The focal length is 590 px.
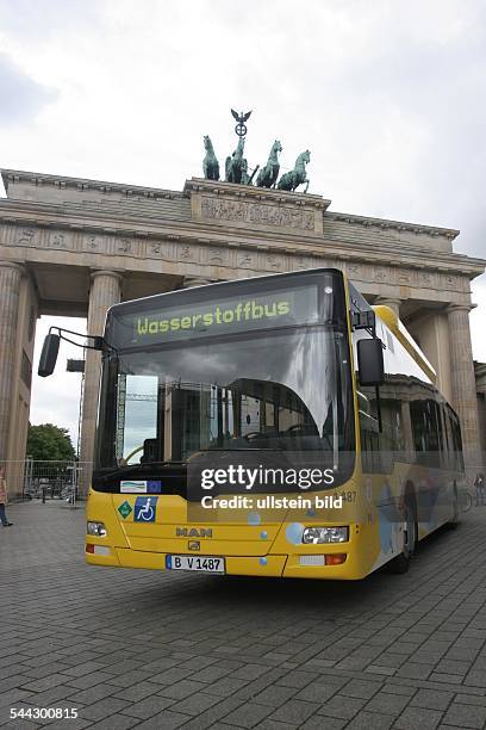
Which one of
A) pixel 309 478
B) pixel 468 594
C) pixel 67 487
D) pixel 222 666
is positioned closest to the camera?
pixel 222 666

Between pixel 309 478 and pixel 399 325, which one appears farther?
pixel 399 325

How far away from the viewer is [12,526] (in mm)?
14906

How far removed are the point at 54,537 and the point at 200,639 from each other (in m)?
8.99

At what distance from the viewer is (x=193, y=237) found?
31.3 metres

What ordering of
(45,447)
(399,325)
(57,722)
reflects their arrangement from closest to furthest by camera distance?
(57,722) → (399,325) → (45,447)

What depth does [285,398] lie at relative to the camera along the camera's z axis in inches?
197

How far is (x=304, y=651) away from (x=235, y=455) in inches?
63.2

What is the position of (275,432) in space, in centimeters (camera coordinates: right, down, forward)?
(28, 57, 496)

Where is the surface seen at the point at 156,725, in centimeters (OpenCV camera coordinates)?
(-42, 177, 290)

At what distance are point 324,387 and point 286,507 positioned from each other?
3.44 feet

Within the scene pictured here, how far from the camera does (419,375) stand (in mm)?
9203

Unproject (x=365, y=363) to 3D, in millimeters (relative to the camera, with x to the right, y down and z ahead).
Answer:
(1043, -15, 5039)

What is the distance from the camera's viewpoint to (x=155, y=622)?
5.07 metres

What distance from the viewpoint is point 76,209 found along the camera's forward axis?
30109 mm

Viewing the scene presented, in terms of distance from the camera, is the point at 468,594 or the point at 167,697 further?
the point at 468,594

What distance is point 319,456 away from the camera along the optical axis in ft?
15.8

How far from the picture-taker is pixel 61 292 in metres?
35.2

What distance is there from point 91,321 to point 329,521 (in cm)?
2643

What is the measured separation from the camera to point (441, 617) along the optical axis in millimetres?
5152

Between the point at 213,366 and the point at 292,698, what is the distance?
286 centimetres

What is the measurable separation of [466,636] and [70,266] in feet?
93.4
